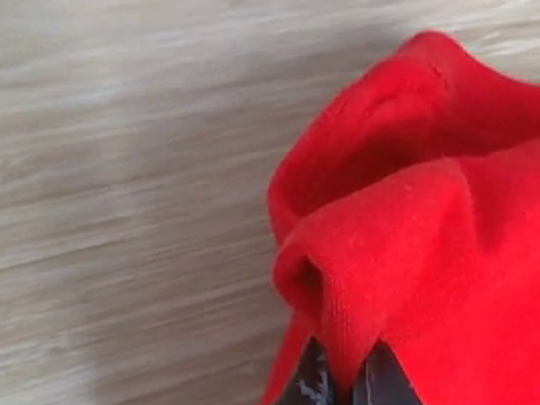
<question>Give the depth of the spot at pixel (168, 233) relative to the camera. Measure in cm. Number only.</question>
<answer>21.9</answer>
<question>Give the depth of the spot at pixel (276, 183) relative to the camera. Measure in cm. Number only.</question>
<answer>19.7</answer>
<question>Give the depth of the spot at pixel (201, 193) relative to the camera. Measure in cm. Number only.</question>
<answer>22.1</answer>
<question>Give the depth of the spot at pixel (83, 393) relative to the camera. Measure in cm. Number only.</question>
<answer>21.3</answer>
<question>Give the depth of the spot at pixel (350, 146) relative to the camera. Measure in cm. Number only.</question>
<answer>20.2</answer>
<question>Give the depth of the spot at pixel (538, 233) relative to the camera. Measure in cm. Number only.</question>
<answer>18.4</answer>
